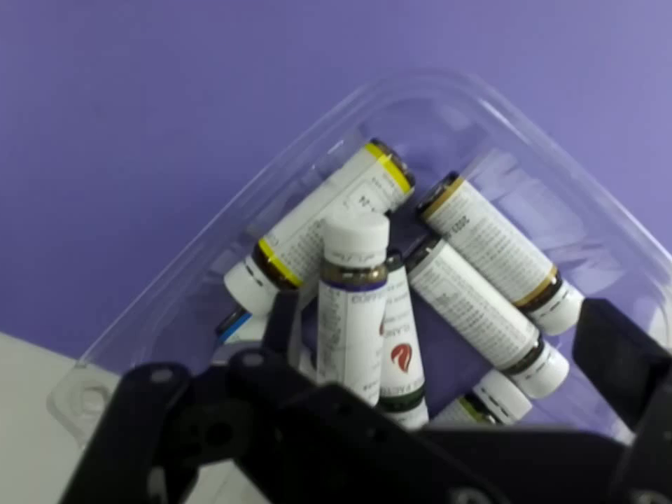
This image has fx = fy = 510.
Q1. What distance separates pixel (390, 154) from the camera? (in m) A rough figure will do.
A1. 0.18 metres

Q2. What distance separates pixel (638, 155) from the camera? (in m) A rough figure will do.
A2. 0.23 metres

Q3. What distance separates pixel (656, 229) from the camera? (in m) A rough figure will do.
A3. 0.23 metres

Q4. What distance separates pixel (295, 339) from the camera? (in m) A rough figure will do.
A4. 0.14 metres

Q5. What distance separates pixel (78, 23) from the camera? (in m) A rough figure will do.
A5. 0.23 metres

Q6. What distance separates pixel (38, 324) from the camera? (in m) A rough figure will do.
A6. 0.24 metres

